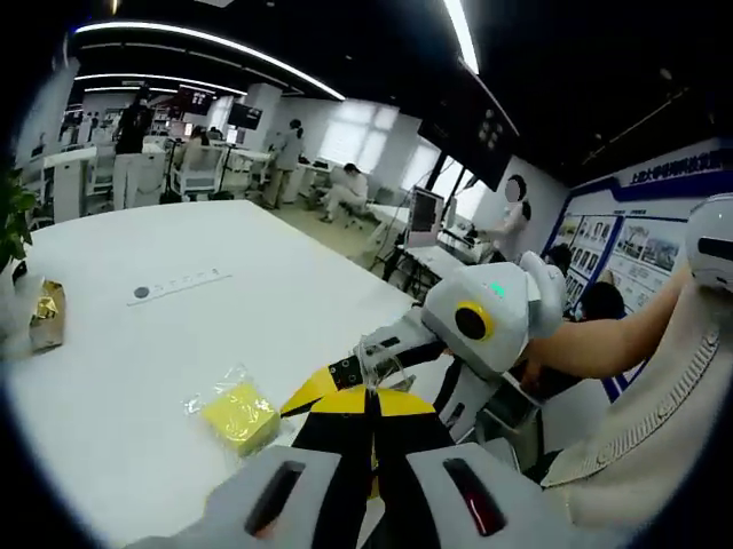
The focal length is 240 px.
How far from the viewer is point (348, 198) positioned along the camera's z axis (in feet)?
12.71

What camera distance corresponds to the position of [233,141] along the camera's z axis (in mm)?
2847

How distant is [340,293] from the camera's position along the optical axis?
2.253ft

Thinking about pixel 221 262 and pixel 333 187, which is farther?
pixel 333 187

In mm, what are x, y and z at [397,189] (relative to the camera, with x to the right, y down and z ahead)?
(543, -1746, 4734)

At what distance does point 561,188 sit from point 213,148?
547.4cm

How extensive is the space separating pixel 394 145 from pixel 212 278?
496.8 cm

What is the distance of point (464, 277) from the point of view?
0.13 m

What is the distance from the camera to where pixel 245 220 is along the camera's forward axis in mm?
895

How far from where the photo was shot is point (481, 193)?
4141mm

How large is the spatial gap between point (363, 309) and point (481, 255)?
1821 millimetres

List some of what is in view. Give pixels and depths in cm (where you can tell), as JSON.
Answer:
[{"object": "bag", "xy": [378, 357]}, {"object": "gold-wrapped packet", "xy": [46, 315]}, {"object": "table", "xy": [229, 309], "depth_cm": 45.1}]

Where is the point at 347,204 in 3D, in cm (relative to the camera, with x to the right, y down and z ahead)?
(-40.4, -119.8, 399.4)

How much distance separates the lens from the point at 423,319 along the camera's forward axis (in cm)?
17.5

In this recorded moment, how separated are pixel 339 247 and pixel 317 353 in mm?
2774

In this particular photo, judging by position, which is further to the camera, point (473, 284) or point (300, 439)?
point (473, 284)

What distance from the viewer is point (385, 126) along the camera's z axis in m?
4.54

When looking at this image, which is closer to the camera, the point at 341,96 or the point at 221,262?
the point at 221,262
